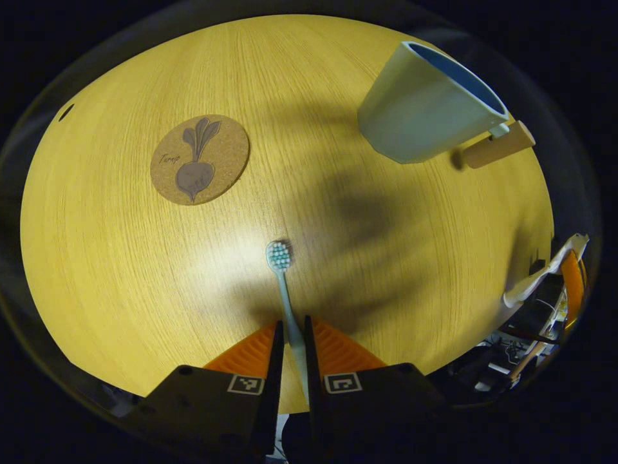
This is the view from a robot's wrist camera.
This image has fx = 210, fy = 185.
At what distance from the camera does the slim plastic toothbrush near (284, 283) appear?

132 millimetres

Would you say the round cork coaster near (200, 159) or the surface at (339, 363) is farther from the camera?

The round cork coaster near (200, 159)

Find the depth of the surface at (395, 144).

125 millimetres

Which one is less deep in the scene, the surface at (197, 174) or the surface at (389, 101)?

The surface at (389, 101)

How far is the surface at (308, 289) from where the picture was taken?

136 millimetres

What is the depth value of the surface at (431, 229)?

150 millimetres

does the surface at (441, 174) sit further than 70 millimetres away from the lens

Yes

